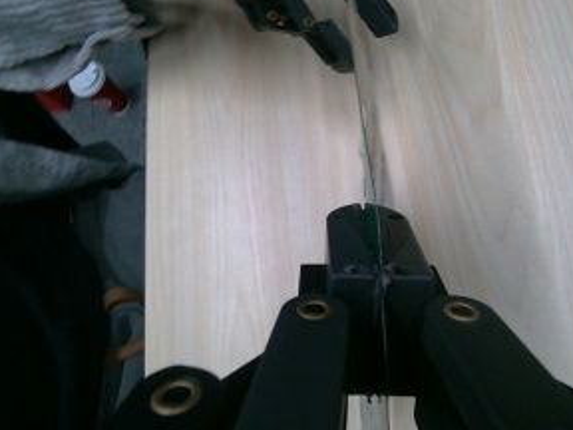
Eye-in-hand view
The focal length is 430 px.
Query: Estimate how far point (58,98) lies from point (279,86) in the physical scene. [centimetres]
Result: 105.9 centimetres
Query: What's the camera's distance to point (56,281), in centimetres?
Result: 38.2 centimetres
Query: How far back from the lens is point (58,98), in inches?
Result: 46.2 inches
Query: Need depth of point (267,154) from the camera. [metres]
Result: 0.310 metres
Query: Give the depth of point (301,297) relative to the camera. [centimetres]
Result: 7.7 centimetres
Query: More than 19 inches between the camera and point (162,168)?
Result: no
